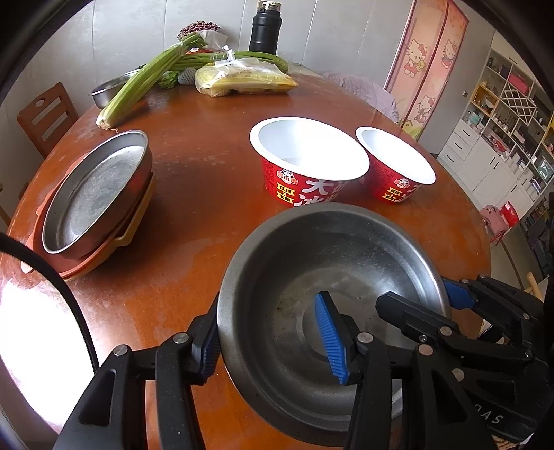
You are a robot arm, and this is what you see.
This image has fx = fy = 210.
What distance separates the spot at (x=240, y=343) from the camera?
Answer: roughly 0.086 m
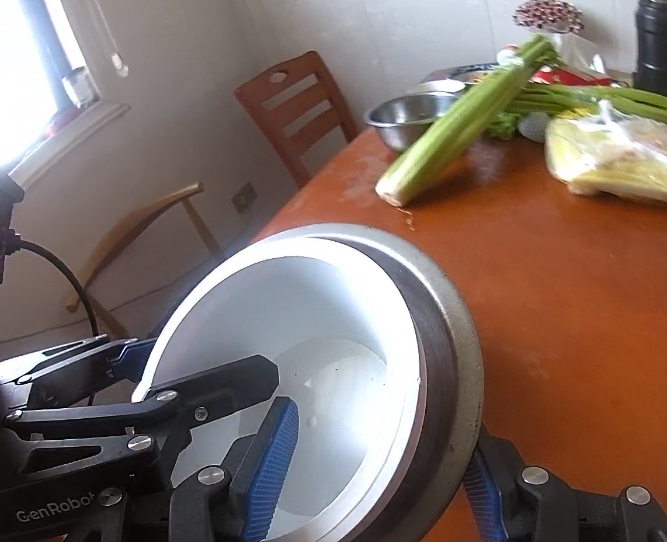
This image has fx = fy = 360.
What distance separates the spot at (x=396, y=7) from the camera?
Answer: roughly 0.926 m
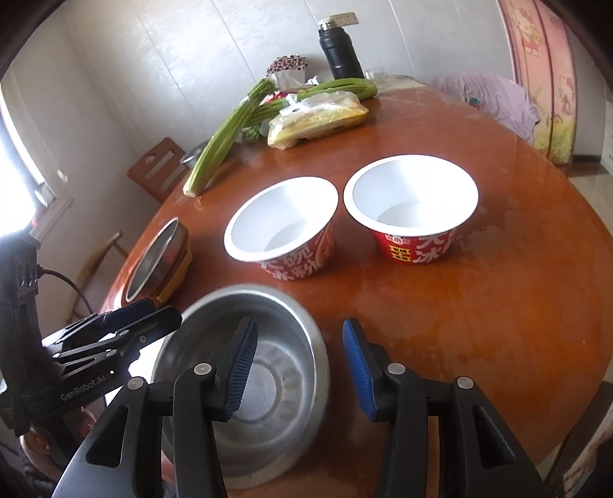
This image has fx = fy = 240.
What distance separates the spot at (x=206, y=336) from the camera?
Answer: roughly 0.180 m
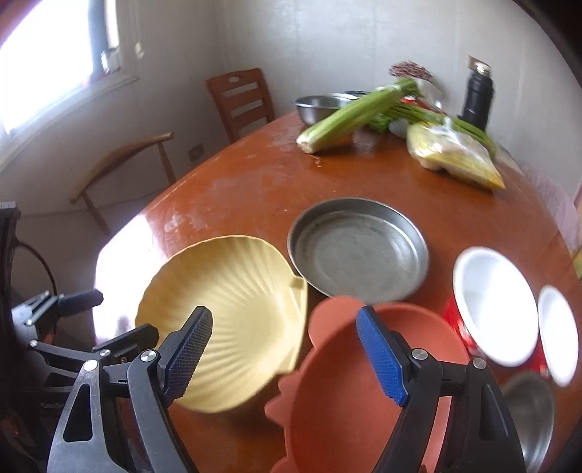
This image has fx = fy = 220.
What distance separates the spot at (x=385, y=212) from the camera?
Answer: roughly 0.236 m
